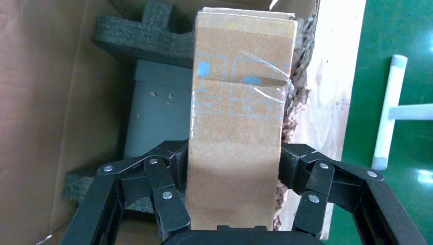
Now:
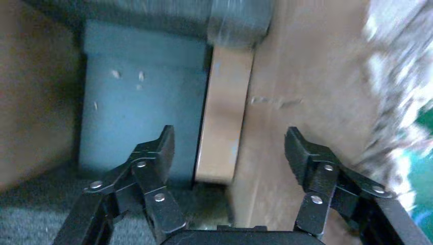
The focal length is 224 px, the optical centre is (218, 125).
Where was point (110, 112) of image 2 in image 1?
[147, 120]
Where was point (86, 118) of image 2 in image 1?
[131, 124]
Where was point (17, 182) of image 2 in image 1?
[87, 163]
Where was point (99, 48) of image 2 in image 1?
[144, 77]
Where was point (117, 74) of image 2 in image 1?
[154, 95]
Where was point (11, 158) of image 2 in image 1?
[86, 146]
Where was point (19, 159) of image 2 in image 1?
[90, 148]
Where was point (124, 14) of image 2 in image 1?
[163, 57]
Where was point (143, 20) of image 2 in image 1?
[174, 60]
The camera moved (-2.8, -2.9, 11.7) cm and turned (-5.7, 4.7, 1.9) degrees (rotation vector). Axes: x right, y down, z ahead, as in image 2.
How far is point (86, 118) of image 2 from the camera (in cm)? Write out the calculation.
Same point in image 1: (131, 124)
Lens distortion: small
Without the rotation = (131, 124) rotated by (5.7, -4.7, -1.9) degrees = (108, 105)
Shift in x = 108 - 86 = 22 px
Pixels from centre = 108 - 218 = -110 px
Depth = (focal length * move right - pixels from centre * move ahead) / shift = (224 * (-2.8) - (-110) * 11.7) / 22 = (-627.2 - (-1287)) / 22 = 659.8 / 22 = 30.0 cm
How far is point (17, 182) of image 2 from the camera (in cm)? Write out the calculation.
Same point in image 1: (87, 163)
Lens distortion: small
Without the rotation = (87, 163) rotated by (5.7, -4.7, -1.9) degrees = (64, 147)
Shift in x = 64 - 17 = 47 px
Pixels from centre = 64 - 218 = -154 px
Depth = (focal length * move right - pixels from centre * move ahead) / shift = (224 * (-2.8) - (-154) * 11.7) / 47 = (-627.2 - (-1801.8)) / 47 = 1174.6 / 47 = 25.0 cm
